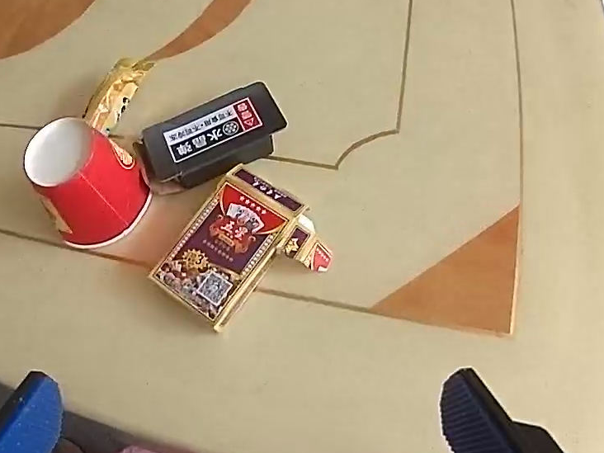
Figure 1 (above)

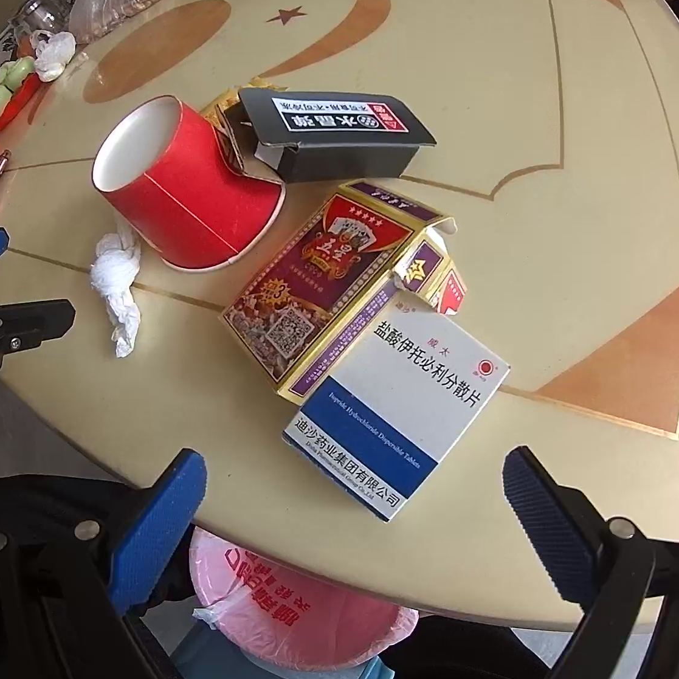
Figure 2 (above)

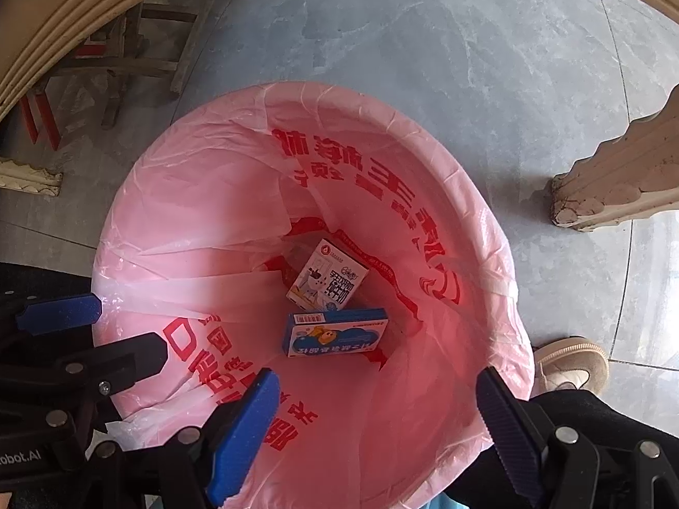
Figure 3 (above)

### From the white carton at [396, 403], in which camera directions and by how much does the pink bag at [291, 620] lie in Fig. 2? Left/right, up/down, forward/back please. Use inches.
Left 4.0 in / down 13.7 in / forward 9.9 in.

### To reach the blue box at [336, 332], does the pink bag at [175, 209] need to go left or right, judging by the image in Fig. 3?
Right.

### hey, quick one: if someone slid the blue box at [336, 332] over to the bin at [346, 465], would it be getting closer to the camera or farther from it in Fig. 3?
Closer.

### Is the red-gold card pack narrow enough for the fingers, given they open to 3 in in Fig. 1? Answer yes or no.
Yes.

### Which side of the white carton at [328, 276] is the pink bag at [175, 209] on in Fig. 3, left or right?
Left.

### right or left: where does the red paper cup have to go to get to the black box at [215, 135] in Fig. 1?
Right.

